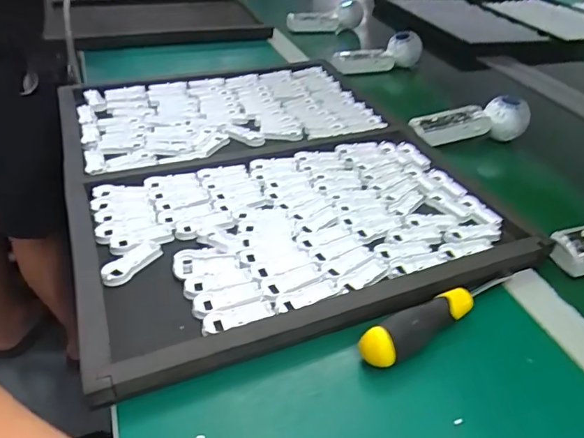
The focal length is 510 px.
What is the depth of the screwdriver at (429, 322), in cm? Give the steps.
Edges: (364, 362), (511, 275)
True size across the line of sight ~ 14.5 cm
Size in the image = sqrt((511 - 364)**2 + (362 - 275)**2) = 171 px
Distance = focal length * true size / size in the image = 510 * 14.5 / 171 = 43.2 cm
